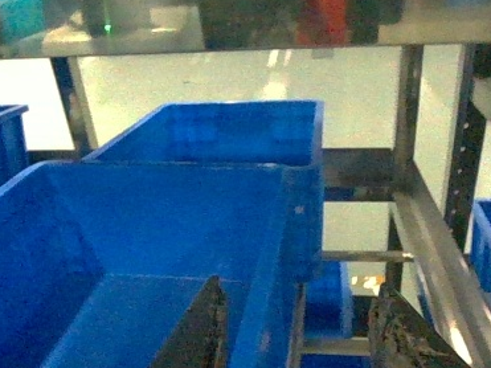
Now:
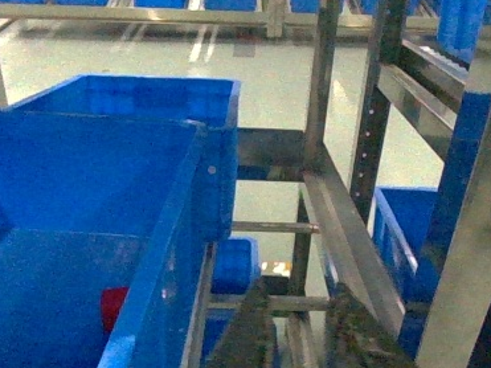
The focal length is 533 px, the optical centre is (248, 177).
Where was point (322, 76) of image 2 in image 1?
[410, 91]
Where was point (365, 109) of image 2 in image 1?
[460, 123]
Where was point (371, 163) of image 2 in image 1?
[467, 180]
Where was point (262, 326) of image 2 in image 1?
on the gripper
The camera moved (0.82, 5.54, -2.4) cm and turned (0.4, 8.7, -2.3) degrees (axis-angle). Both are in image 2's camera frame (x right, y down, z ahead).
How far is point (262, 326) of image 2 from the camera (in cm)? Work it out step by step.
In image 1: it moves with the camera, so can't triangulate
Depth ≈ 8.3 cm
